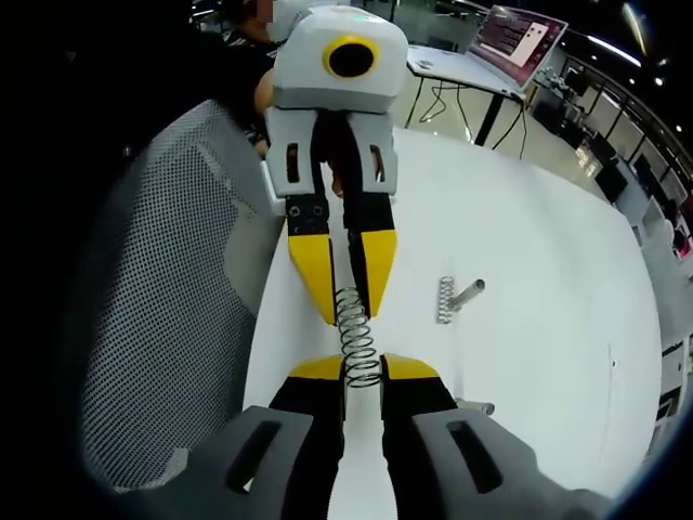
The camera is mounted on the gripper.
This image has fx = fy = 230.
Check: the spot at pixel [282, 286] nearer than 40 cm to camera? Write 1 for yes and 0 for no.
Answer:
1
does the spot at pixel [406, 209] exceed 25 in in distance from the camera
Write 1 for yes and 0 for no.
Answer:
0
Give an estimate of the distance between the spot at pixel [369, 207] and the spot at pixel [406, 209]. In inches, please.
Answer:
about 7.3 in
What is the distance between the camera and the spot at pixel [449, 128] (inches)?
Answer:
about 67.1 in
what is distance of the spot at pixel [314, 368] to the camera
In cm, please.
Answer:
about 9.3 cm
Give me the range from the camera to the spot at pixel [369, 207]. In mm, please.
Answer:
about 129 mm
